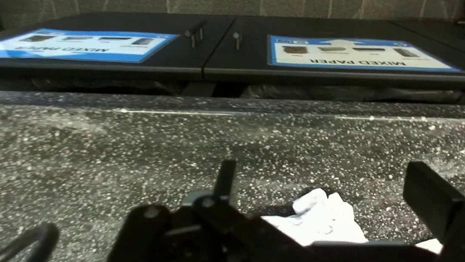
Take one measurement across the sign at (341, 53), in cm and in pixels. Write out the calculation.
True size ≈ 28.0 cm
Opposite edges: (271, 51), (433, 56)
Size in the image = √((433 − 271)² + (56 − 51)²) = 162 px
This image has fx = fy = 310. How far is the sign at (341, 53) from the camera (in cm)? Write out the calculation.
Distance = focal length × true size ÷ size in the image = 310 × 28.0 ÷ 162 = 53.6 cm
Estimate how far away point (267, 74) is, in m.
0.443
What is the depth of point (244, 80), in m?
0.447
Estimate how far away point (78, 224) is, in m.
0.332
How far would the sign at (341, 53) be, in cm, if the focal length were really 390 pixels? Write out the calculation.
Distance = focal length × true size ÷ size in the image = 390 × 28.0 ÷ 162 = 67.4 cm
